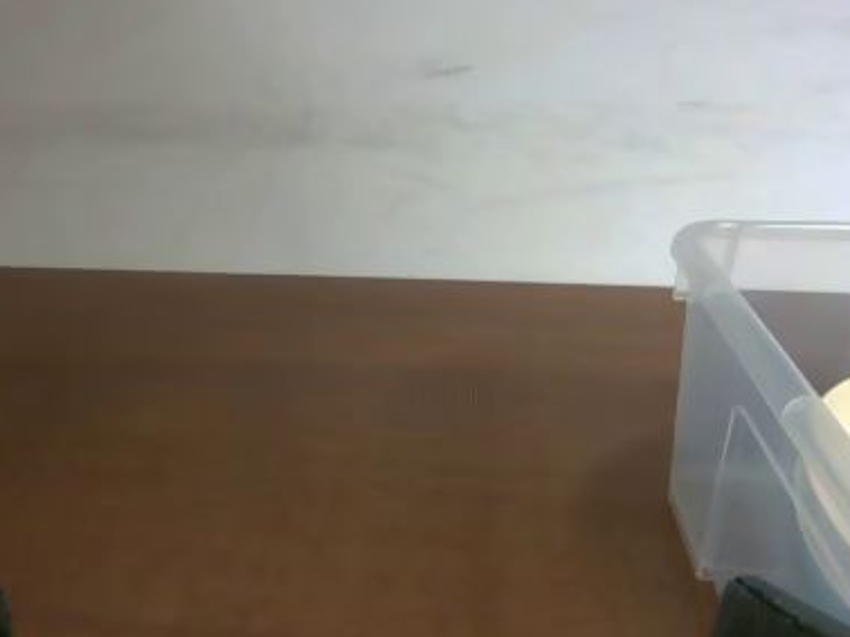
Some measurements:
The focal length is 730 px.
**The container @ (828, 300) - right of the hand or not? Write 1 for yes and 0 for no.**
1

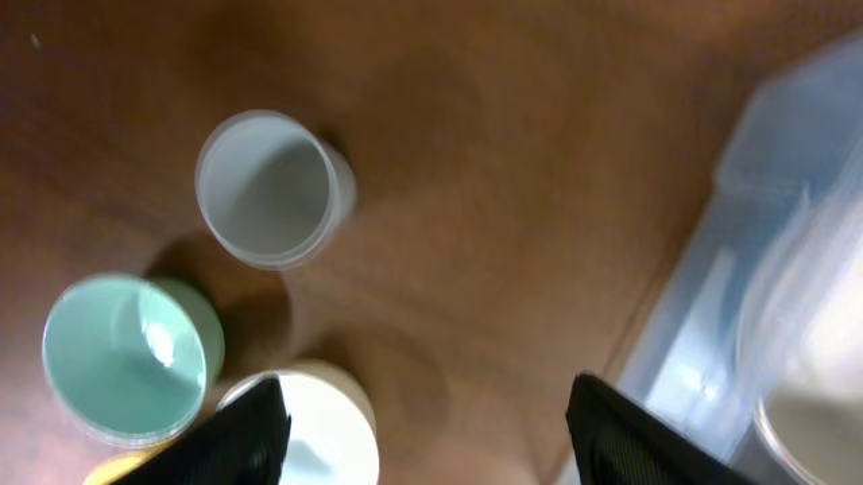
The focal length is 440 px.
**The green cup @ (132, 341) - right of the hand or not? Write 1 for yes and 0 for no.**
0

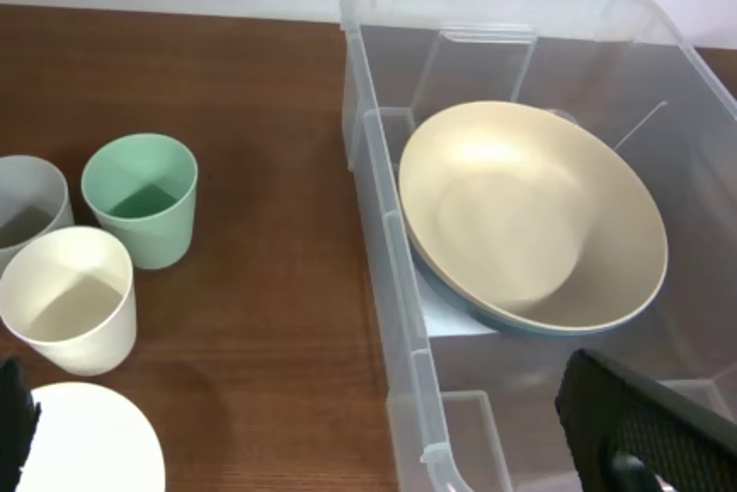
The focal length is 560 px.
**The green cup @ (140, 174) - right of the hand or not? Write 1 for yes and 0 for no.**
0

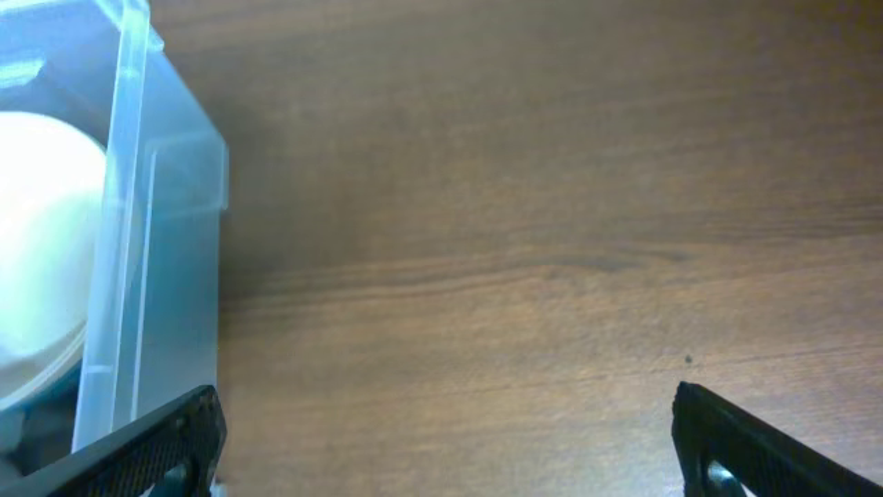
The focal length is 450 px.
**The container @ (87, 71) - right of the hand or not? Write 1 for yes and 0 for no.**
0

